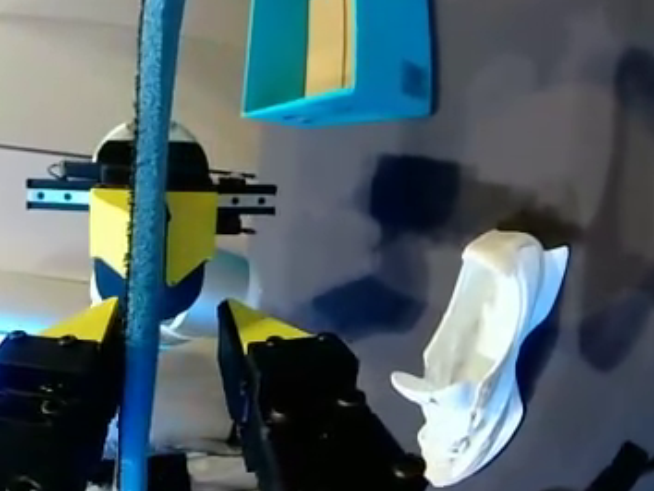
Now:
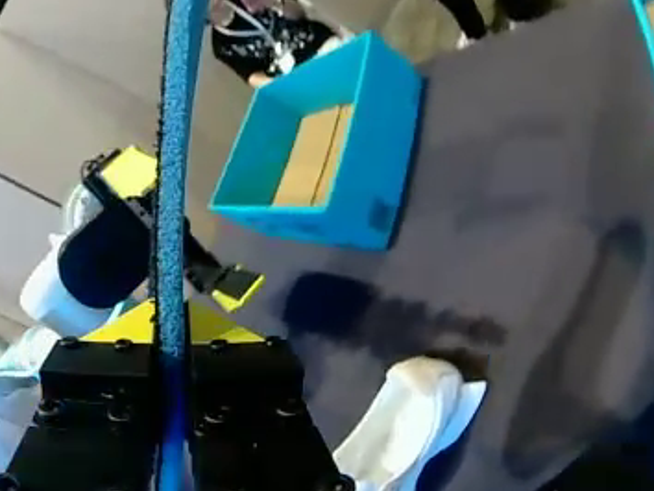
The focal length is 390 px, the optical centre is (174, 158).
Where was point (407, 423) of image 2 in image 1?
[494, 306]
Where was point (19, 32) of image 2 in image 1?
[10, 10]
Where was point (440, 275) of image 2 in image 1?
[493, 134]
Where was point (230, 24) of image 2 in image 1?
out of view
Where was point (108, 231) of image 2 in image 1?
moved
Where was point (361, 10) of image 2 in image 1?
out of view
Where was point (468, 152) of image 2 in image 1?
out of view
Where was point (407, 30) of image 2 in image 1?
out of view
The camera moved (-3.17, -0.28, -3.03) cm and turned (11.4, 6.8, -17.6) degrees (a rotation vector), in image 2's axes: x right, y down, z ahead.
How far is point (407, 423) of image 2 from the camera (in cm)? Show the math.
Same point in image 1: (494, 306)
Lens distortion: too large to triangulate
Depth by eye ≈ 26.0 cm
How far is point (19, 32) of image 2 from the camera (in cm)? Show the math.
Same point in image 1: (10, 10)
Lens distortion: too large to triangulate
Depth by eye ≈ 178.8 cm
